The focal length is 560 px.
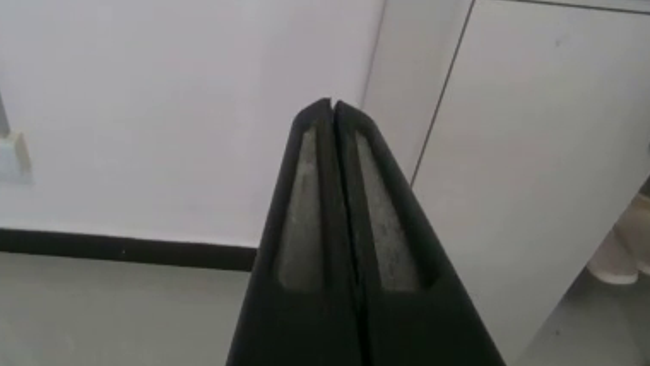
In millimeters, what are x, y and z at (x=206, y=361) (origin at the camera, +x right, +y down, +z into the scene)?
(-191, 282, 888)

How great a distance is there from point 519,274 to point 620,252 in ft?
0.657

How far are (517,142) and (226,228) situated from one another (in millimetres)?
554

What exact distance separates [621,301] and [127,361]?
774 mm

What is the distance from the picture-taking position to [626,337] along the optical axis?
0.889 meters

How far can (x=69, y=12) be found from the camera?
657 millimetres

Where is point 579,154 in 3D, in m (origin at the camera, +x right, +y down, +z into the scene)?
(0.232, -0.027, 0.525)

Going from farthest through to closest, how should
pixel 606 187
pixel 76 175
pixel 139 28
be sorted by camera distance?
1. pixel 76 175
2. pixel 139 28
3. pixel 606 187

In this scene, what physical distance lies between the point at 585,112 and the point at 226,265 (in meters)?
0.672

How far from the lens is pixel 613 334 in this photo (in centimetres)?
90.2

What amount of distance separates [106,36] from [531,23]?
511 millimetres

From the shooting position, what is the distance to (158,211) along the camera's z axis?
2.944ft

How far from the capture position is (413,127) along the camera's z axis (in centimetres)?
52.1

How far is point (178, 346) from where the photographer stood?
89.4 centimetres

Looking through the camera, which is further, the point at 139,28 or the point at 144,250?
the point at 144,250

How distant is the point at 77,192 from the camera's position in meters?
0.856

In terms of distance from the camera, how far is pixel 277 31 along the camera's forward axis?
0.693 meters

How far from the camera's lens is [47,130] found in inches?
30.43

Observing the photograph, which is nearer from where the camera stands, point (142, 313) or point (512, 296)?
point (512, 296)

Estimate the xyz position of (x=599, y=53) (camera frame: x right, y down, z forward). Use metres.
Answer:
(0.217, -0.103, 0.450)

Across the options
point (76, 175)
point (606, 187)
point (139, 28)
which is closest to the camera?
point (606, 187)

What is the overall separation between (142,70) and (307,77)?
0.220m

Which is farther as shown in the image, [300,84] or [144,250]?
[144,250]
